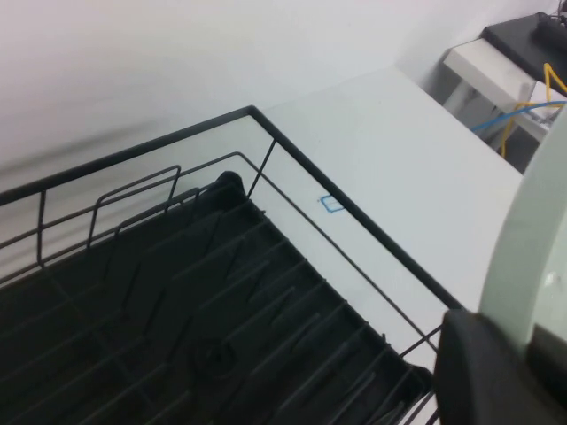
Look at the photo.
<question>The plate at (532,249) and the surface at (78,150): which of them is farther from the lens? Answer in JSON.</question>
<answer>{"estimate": "surface at (78,150)"}</answer>
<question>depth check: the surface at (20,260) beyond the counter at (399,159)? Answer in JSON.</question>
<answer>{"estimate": false}</answer>
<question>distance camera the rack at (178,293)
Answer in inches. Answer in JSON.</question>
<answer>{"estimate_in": 20.1}</answer>
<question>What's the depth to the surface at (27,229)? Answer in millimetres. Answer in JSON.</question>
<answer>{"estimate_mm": 503}</answer>
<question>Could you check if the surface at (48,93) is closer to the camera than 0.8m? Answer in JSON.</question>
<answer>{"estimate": true}</answer>
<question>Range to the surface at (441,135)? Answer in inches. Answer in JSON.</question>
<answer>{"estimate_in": 35.1}</answer>
